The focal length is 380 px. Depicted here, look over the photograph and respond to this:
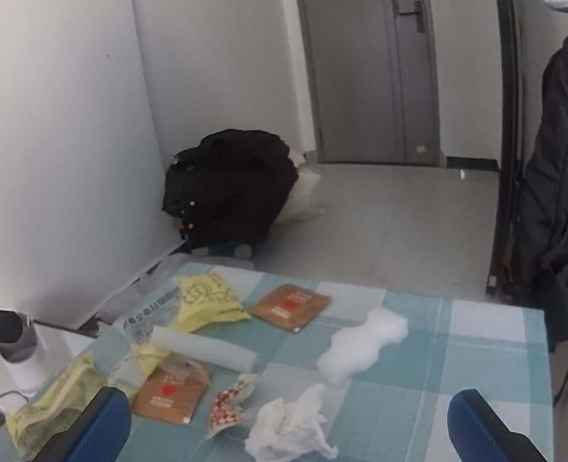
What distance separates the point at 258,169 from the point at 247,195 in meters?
0.122

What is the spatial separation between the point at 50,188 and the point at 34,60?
0.377 meters

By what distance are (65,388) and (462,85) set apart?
2405 mm

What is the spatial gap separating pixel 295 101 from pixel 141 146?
4.746ft

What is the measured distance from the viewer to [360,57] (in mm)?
2236

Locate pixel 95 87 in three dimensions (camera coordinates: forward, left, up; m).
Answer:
(1.035, 0.585, 0.467)

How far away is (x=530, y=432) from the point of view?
197 mm

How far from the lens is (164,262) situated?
1.217 m

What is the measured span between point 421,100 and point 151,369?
2.318m

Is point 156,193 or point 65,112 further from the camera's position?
point 156,193

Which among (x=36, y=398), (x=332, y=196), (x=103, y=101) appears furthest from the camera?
(x=332, y=196)

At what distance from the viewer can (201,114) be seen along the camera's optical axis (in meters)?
1.566

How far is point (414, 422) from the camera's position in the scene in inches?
9.25

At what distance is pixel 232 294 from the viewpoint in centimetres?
38.8

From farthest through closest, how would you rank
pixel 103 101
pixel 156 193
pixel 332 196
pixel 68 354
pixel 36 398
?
1. pixel 332 196
2. pixel 156 193
3. pixel 103 101
4. pixel 68 354
5. pixel 36 398

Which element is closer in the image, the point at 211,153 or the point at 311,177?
the point at 211,153

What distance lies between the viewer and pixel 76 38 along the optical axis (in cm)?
93.5

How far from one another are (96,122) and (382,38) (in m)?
1.813

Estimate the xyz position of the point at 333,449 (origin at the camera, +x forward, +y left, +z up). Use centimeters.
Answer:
(20.4, -3.0, -13.3)

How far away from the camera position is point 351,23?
2158 millimetres

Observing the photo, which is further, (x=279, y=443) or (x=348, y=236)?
(x=348, y=236)

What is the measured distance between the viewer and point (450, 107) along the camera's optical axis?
2127 mm

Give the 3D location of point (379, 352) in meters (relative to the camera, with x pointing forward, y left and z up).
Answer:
(0.307, -0.082, -0.103)
